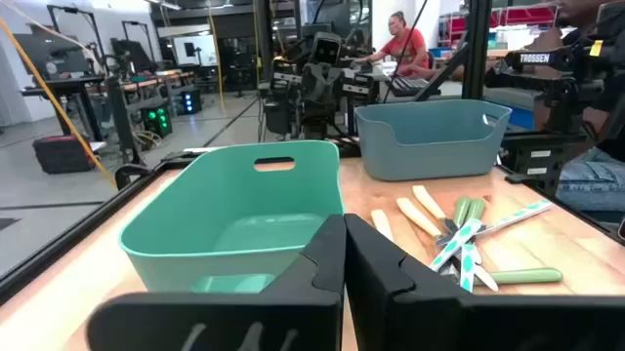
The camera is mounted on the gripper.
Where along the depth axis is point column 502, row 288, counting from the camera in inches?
12.9 in
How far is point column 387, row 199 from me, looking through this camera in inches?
21.1 in
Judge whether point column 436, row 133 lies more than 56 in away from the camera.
no
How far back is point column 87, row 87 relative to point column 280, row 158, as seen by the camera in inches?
129.9 in
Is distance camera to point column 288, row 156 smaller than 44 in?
yes
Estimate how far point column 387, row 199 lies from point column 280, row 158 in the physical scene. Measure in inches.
7.5 in
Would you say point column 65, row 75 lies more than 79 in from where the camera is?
yes
